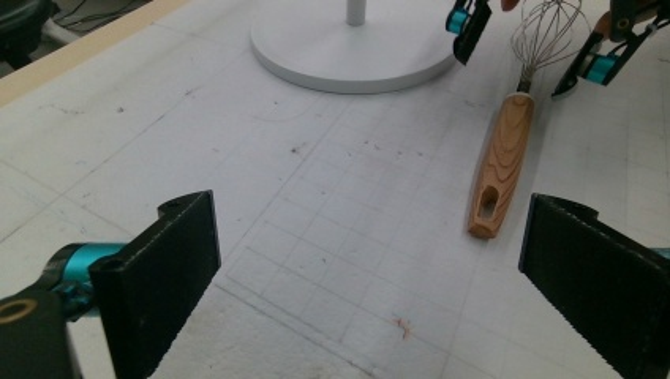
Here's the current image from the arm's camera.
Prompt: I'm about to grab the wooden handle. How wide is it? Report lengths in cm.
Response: 2.1 centimetres

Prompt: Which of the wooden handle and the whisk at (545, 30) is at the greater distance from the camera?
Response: the whisk

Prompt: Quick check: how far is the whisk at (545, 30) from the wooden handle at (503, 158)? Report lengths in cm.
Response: 23.0 centimetres

